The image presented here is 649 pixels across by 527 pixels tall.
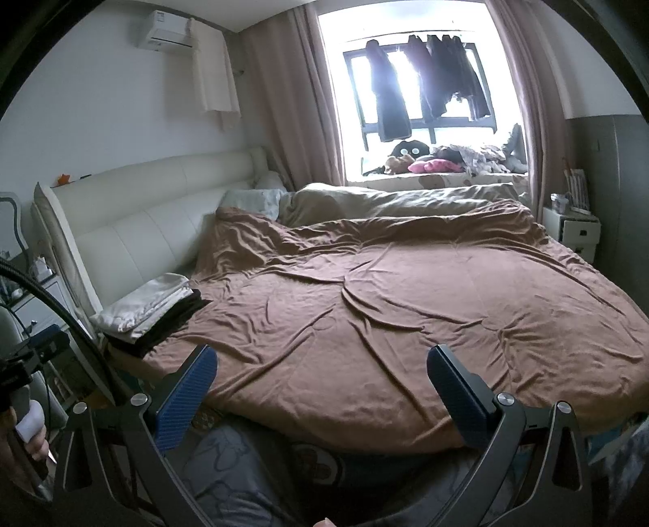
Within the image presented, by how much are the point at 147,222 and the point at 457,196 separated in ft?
5.319

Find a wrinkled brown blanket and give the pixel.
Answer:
[385, 304]

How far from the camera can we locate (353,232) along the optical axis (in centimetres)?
107.6

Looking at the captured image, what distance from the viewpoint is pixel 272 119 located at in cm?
181.5

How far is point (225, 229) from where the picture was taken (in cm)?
125.3

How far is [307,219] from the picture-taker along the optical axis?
1.415 m

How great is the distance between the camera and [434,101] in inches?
63.51

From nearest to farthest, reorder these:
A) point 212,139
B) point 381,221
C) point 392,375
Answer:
point 392,375 < point 381,221 < point 212,139

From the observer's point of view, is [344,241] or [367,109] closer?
[344,241]

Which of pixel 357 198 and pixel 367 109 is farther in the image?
pixel 367 109

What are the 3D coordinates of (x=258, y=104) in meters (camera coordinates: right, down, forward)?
(-0.563, -1.481, 1.734)

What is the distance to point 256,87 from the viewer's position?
1670 mm

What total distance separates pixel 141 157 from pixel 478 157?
2285mm

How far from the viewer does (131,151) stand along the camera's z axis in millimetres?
997

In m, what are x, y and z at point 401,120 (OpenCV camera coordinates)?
(0.700, -1.408, 1.863)

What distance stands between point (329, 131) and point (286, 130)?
0.355 metres

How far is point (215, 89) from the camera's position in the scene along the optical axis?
1357mm

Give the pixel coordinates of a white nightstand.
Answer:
(572, 231)

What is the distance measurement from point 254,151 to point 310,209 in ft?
3.244
